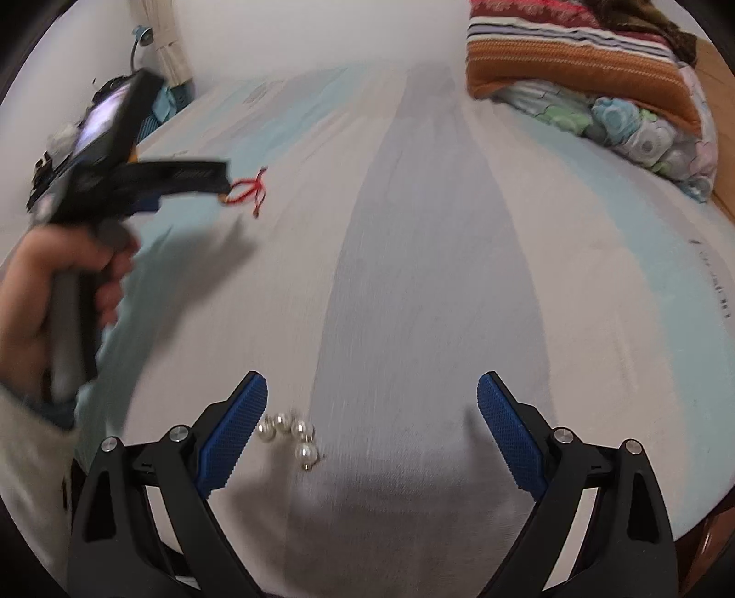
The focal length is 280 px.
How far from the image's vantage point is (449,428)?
0.136m

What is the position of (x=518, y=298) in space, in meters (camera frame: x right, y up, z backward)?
(0.102, 0.000, -0.184)

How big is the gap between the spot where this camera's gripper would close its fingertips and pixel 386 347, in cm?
4.0

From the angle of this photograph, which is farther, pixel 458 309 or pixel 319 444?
pixel 458 309

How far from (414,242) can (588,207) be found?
0.236m

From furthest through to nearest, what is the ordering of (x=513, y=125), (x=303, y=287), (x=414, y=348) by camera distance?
1. (x=513, y=125)
2. (x=303, y=287)
3. (x=414, y=348)

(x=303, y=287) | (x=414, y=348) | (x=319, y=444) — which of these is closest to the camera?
(x=319, y=444)

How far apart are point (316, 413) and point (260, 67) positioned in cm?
137.8

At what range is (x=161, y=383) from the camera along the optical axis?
0.154 meters

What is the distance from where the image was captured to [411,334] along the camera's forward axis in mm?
173

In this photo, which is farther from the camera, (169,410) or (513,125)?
(513,125)

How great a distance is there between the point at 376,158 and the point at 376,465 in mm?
331

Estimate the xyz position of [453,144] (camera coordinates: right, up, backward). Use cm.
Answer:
(11.5, 22.7, -36.1)

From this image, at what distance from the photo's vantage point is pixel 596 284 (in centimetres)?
18.6

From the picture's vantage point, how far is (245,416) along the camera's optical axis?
90mm

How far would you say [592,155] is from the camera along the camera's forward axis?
395 mm

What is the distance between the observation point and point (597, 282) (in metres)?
0.187

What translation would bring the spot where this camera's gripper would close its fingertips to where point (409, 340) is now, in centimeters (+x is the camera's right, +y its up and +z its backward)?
(2.0, 1.2, -4.1)

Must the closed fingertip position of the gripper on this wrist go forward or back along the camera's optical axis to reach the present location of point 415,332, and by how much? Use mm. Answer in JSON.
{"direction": "forward", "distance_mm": 44}

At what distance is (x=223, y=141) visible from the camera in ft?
1.578

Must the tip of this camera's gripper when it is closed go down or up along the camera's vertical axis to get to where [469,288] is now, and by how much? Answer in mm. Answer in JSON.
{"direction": "up", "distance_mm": 44}

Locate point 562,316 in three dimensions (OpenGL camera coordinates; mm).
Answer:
(135, -12, -172)

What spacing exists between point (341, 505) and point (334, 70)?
4.052 ft

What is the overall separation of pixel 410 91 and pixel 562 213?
61.8 cm

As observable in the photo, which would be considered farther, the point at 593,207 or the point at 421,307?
the point at 593,207

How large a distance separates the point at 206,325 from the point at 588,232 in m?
0.360

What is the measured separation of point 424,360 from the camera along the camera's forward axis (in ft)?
0.531
